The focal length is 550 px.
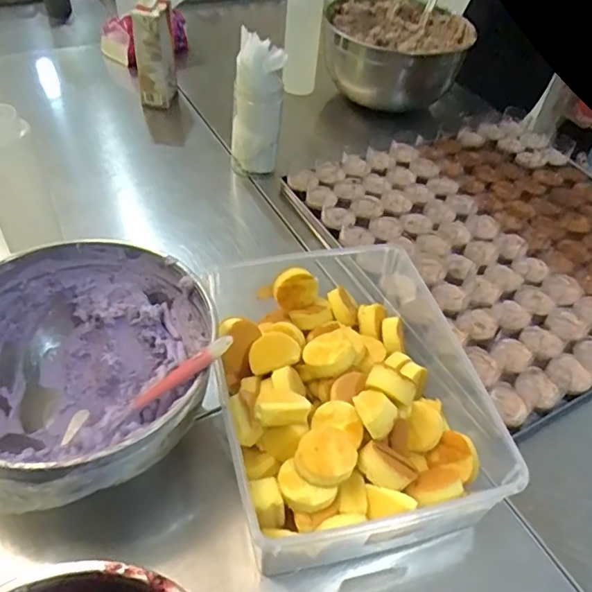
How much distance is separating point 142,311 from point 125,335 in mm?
41

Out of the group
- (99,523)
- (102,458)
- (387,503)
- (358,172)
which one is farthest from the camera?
(358,172)

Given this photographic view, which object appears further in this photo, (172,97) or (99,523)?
(172,97)

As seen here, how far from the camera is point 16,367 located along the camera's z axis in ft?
2.248

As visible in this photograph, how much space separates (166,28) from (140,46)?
0.213ft

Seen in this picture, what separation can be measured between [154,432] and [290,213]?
0.590 metres

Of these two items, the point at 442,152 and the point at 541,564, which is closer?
the point at 541,564

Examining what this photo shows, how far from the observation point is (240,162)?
1046mm

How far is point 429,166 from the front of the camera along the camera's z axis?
3.477 feet

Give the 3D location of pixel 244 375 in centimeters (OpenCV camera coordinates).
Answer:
(-6.6, 10.1, 70.4)

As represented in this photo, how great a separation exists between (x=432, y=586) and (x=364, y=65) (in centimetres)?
102.7

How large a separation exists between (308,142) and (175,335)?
34.10 inches

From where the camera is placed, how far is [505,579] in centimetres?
58.6

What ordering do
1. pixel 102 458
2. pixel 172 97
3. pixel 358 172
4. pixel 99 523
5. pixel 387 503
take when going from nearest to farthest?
pixel 102 458 < pixel 387 503 < pixel 99 523 < pixel 358 172 < pixel 172 97

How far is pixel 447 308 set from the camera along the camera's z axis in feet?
2.625

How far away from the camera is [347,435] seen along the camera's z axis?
60.1 cm

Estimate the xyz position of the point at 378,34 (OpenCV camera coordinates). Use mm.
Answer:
(166, -525, 1106)

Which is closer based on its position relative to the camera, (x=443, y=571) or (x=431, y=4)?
(x=443, y=571)

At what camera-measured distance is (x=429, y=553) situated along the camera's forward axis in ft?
1.965

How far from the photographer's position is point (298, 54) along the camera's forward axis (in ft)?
4.049

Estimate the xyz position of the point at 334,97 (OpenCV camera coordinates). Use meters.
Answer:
(0.094, -0.485, 1.346)

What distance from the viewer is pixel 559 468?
0.705 meters

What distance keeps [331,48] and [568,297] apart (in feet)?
2.341
